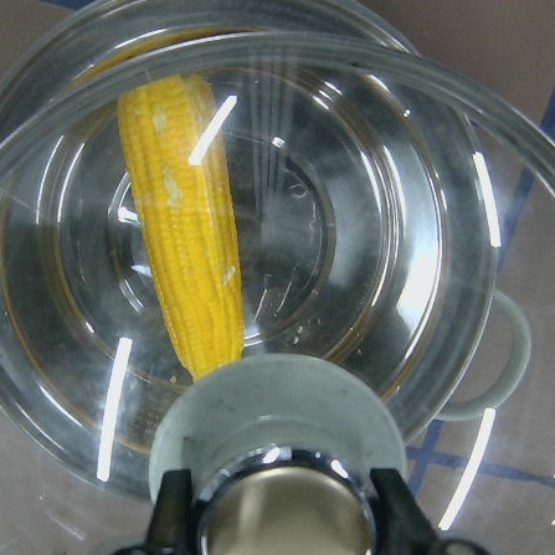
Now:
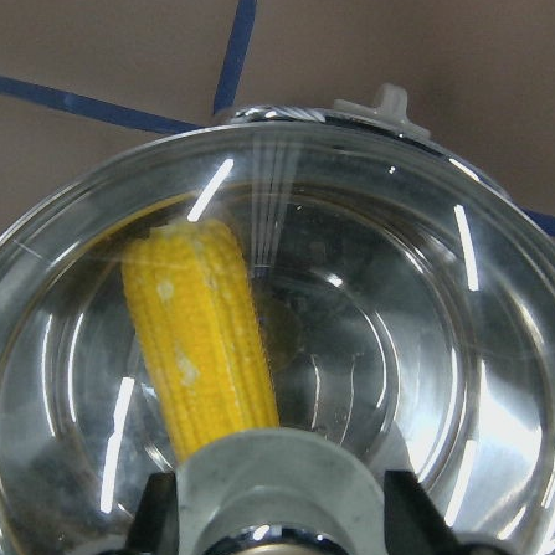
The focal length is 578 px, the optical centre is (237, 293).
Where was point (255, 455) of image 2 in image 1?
moved
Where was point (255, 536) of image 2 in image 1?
moved
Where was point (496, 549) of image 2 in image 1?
on the gripper
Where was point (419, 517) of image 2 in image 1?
on the gripper
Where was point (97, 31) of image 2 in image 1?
out of view
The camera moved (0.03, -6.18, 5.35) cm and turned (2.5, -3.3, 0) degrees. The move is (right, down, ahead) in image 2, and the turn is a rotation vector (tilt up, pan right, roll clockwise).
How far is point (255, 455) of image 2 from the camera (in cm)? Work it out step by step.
In image 1: it moved, so can't triangulate
Estimated depth ≈ 16.4 cm
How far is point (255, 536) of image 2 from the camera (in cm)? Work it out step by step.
In image 1: it moved, so can't triangulate
Estimated depth ≈ 14.1 cm
